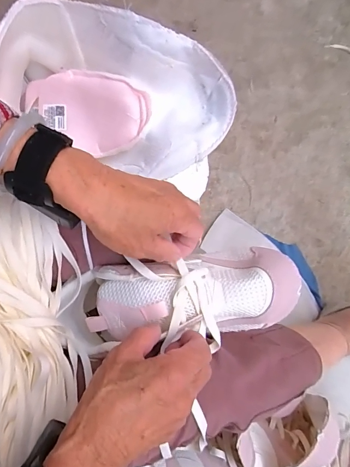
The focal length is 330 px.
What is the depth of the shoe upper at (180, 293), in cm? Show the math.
Edges: (86, 318), (300, 289)
Actual size ≈ 21.0 cm
Size in the image = √((300 - 86)² + (318 - 289)²) = 216 px
Distance from the camera = focal length × actual size / size in the image = 330 × 21.0 / 216 = 32.1 cm
